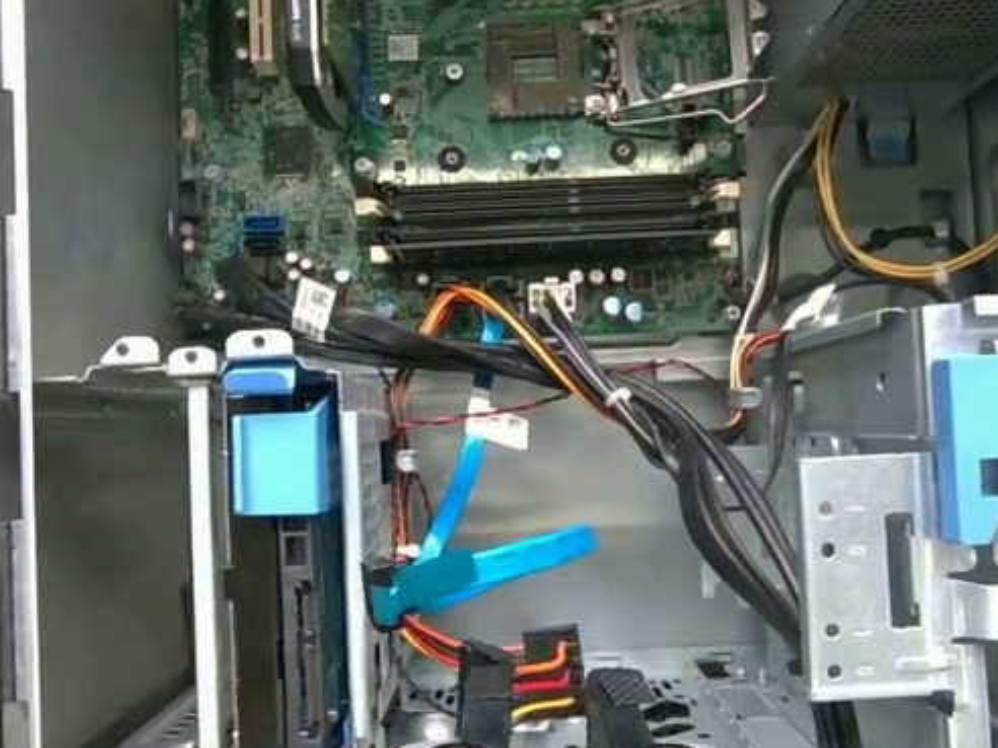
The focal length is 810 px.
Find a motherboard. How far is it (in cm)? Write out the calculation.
Location: (406, 67)
Opposite edges: (181, 121), (729, 121)
Apparent size = 729 - 181 = 548 px
True size ≈ 23.8 cm
Distance from the camera = focal length * true size / apparent size = 810 * 23.8 / 548 = 35.2 cm
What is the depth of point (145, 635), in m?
0.298
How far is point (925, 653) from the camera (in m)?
0.198
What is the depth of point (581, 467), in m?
0.364
